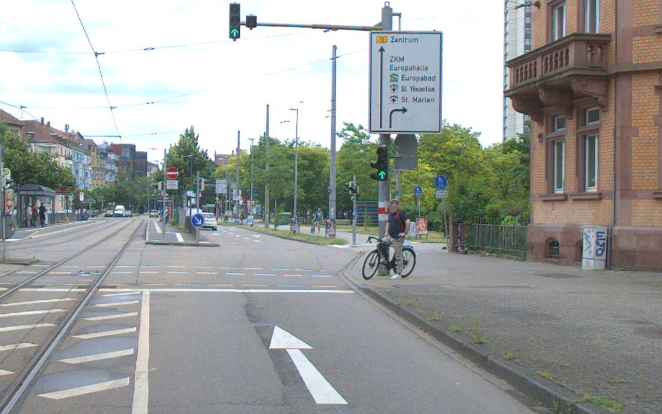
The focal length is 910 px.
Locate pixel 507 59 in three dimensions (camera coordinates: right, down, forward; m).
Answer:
(5.12, -4.09, 27.06)

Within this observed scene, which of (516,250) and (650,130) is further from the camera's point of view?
(516,250)

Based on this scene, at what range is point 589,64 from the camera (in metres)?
23.1

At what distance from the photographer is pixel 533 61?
2561cm

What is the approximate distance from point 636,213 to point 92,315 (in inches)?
572

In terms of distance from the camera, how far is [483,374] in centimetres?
868

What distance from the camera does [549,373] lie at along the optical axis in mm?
8060

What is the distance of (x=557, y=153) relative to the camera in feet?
87.8

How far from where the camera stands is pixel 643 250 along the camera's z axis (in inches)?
873

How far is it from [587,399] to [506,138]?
189 ft

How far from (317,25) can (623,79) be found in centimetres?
747

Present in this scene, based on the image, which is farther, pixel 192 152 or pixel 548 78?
pixel 192 152

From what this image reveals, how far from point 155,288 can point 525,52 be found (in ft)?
44.5

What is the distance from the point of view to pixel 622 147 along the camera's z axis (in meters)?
22.6

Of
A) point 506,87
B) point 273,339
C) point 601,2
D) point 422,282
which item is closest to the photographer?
point 273,339

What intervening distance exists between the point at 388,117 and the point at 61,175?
2353 inches

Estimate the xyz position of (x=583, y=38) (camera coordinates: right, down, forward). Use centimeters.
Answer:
(619, -397, 2302)

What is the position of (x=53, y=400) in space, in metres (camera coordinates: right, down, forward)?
(-2.15, 1.44, 6.97)

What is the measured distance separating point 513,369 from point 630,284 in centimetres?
951

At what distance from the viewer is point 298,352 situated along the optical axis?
32.3 ft

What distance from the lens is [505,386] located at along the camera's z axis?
8.15 m

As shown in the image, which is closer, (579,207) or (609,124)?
(609,124)

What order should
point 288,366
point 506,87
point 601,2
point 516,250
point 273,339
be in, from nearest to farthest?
point 288,366 → point 273,339 → point 601,2 → point 506,87 → point 516,250
